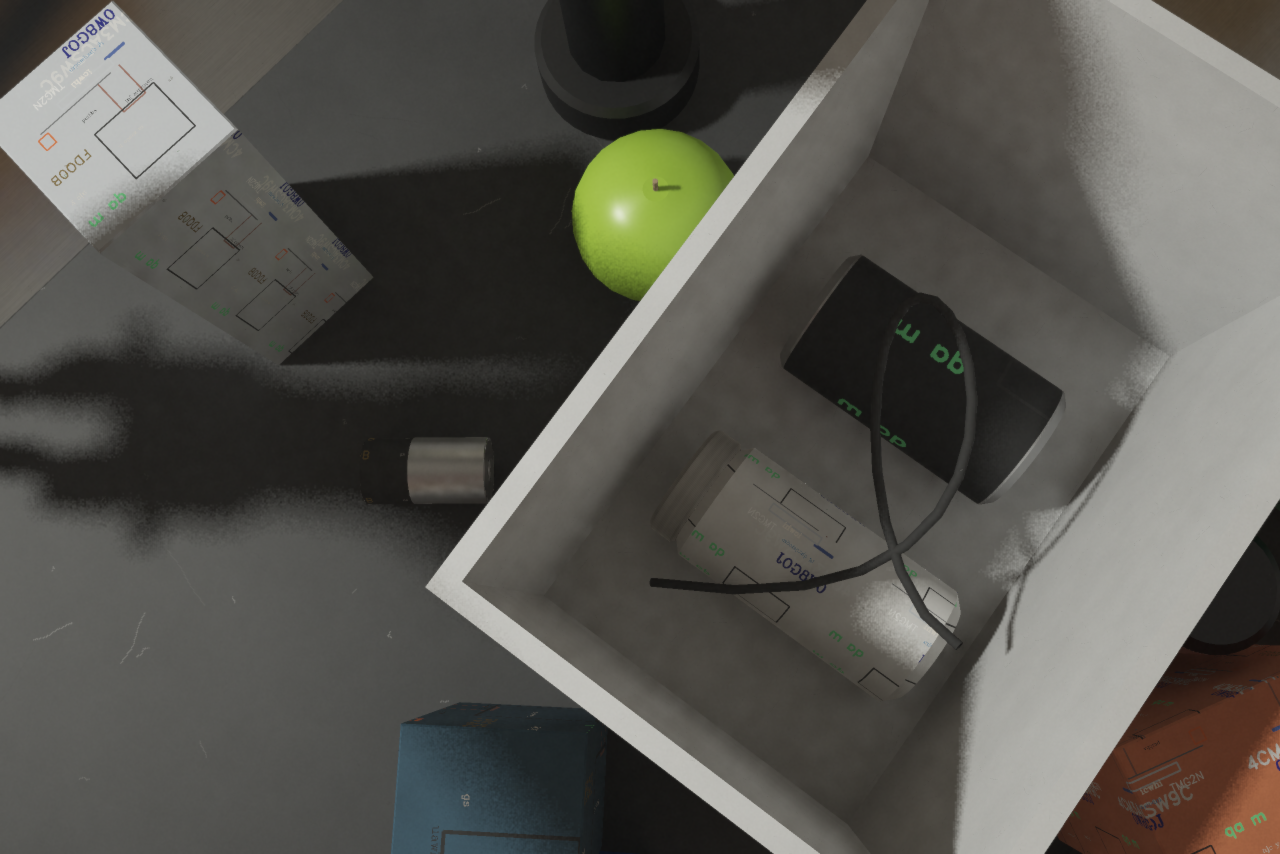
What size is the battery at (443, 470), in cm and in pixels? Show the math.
Actual size ≈ 6.5 cm
Edges: (359, 470), (493, 470)
Size in the image = 493 − 359 = 134 px
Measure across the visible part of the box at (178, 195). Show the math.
Actual size ≈ 6.7 cm
Edges: (110, 259), (243, 135)
Size in the image = √((243 − 110)² + (259 − 135)²) = 182 px
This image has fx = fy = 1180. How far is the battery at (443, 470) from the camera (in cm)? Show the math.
Depth = focal length × actual size ÷ size in the image = 1180 × 6.5 ÷ 134 = 57.2 cm
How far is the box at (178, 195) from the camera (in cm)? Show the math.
Depth = focal length × actual size ÷ size in the image = 1180 × 6.7 ÷ 182 = 43.4 cm
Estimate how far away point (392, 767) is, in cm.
58.0
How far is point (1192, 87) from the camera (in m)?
0.408
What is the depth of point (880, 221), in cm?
61.2
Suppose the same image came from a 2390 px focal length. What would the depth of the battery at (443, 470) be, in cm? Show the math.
Depth = focal length × actual size ÷ size in the image = 2390 × 6.5 ÷ 134 = 115.9 cm
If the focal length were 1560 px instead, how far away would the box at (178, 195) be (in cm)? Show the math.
Depth = focal length × actual size ÷ size in the image = 1560 × 6.7 ÷ 182 = 57.4 cm
